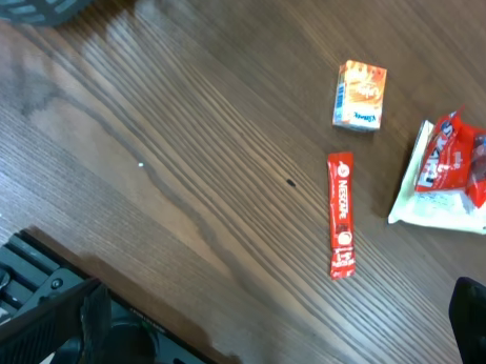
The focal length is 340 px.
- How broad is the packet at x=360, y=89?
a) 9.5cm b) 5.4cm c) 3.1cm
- b
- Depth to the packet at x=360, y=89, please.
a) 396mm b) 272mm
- a
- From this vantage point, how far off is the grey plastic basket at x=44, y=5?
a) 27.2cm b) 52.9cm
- a
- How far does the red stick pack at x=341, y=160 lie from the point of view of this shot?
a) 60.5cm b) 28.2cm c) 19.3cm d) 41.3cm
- d
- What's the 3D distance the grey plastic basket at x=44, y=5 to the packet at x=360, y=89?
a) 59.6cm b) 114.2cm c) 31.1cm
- c
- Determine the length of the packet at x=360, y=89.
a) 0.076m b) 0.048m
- a
